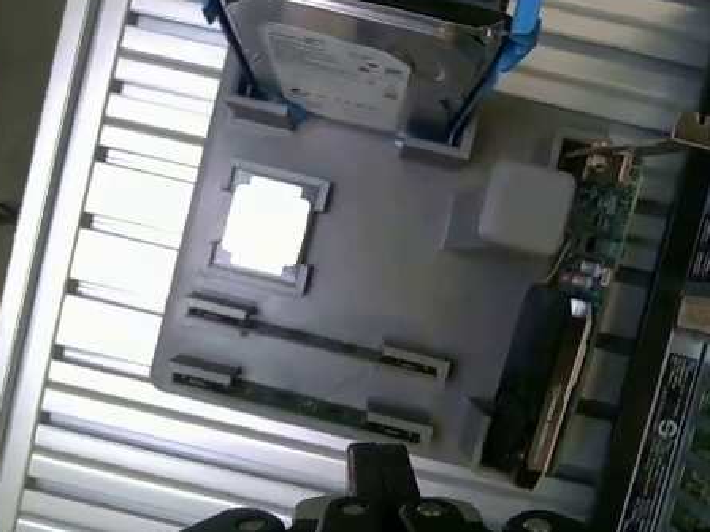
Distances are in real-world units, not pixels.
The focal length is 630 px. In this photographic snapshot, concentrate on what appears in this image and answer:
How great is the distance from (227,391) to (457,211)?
0.155 metres

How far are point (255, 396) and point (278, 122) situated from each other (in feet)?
0.488

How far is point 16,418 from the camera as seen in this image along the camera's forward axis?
1.179 ft

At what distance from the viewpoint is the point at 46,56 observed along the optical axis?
1.141 m

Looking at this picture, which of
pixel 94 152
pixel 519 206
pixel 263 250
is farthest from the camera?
pixel 94 152

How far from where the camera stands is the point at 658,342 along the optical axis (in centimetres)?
34.0

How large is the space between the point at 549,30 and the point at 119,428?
1.107ft

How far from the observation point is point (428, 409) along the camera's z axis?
35.1 centimetres

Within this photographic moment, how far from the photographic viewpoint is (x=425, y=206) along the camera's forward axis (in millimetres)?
351

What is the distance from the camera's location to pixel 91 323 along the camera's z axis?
14.17 inches

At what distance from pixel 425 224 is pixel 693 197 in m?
0.143

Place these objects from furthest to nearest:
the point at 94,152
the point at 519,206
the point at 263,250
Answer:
the point at 94,152 > the point at 263,250 > the point at 519,206

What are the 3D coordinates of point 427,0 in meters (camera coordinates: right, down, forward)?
(0.023, -0.086, 0.202)

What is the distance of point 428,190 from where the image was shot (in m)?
0.351

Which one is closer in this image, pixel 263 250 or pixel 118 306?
pixel 263 250

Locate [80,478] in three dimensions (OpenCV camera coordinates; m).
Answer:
(-0.163, 0.126, 0.360)

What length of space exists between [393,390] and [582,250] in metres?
0.128

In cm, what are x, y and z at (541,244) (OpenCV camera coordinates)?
(6.3, -0.7, 21.4)

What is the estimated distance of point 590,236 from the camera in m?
0.287

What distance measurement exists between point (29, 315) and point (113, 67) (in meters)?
0.157

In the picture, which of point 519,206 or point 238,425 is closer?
point 519,206

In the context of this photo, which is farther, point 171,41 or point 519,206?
point 171,41

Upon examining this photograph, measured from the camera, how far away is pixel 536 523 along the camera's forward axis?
10.2 centimetres
